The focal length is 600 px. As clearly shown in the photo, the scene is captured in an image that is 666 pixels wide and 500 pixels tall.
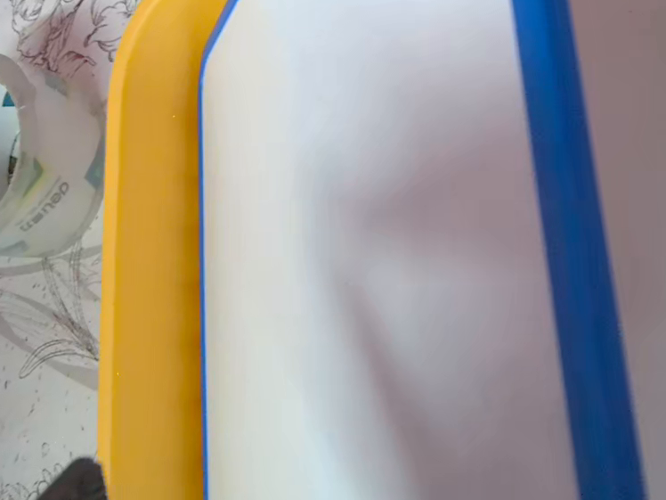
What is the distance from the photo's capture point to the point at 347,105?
5.36 inches

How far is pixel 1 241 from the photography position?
1.028 ft

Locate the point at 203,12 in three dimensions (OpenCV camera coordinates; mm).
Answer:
(-55, -94, 241)

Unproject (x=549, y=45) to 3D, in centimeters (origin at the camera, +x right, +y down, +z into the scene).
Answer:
(2.8, -2.5, 7.5)

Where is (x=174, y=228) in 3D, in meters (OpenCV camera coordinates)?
(-0.068, -0.010, 0.257)

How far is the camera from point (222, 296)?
242mm

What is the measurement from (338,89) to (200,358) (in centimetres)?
15.5

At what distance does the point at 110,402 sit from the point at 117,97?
0.361 ft

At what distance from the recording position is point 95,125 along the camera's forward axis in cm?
33.8

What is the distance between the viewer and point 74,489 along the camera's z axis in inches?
3.60

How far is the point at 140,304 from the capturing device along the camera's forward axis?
24.2 cm

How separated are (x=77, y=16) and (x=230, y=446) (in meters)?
0.267

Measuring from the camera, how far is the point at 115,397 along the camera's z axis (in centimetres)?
23.1

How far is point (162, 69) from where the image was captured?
0.250 metres

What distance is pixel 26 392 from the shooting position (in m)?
0.360
